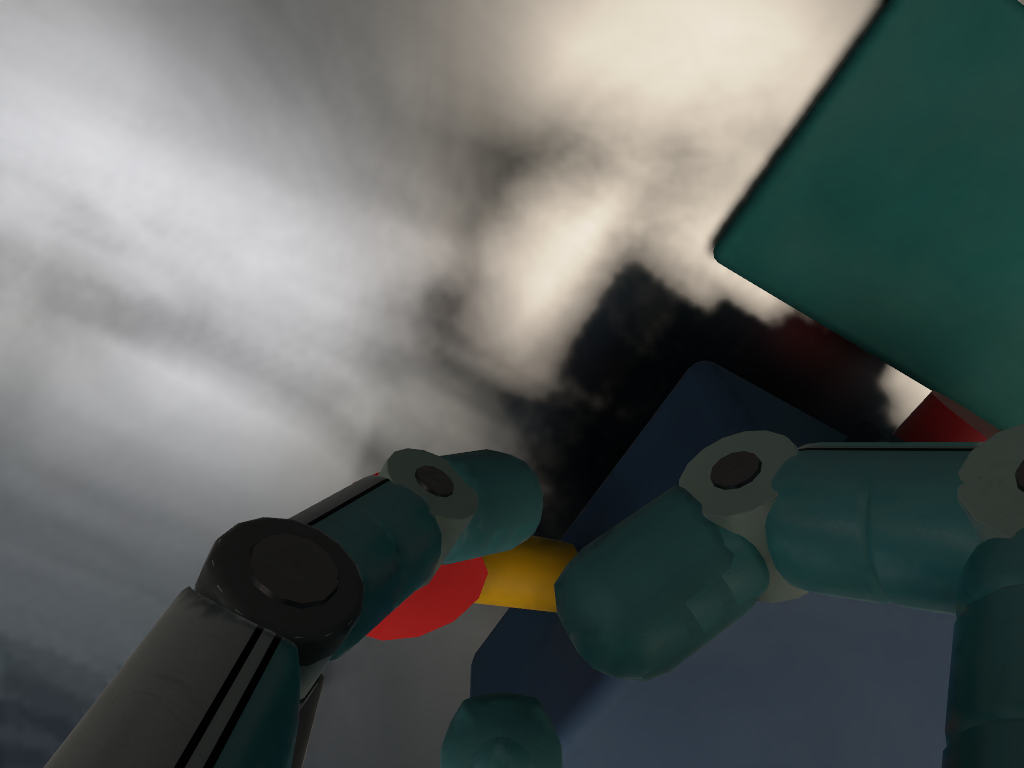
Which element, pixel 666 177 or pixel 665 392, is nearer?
pixel 666 177

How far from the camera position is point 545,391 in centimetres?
25.1

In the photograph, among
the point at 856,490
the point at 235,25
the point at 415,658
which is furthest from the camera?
the point at 415,658

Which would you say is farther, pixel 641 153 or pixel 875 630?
pixel 641 153

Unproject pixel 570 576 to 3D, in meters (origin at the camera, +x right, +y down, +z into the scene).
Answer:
(0.008, 0.025, 0.092)

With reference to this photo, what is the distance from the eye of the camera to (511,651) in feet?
0.740

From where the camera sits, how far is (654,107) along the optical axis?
210 mm

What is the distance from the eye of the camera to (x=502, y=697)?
10.6 centimetres

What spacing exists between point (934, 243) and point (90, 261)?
264 millimetres

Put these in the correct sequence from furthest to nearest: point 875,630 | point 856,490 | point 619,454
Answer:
point 619,454 → point 875,630 → point 856,490

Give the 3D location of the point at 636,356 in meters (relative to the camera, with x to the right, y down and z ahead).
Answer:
(0.043, -0.009, 0.246)

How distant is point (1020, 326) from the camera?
9.29 inches

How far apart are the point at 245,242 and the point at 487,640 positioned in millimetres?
154

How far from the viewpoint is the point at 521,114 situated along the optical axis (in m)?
0.210

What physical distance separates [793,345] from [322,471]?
17.3 cm

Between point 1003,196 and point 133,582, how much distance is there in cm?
33.5

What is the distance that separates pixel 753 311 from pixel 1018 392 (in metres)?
0.098

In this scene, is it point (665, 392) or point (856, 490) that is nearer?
point (856, 490)

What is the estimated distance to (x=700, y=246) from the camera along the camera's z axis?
22.9cm

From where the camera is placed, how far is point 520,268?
23.1 centimetres

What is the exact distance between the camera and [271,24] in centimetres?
19.8

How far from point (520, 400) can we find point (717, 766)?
0.125 metres

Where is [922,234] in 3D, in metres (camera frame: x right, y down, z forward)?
(0.127, -0.046, 0.221)
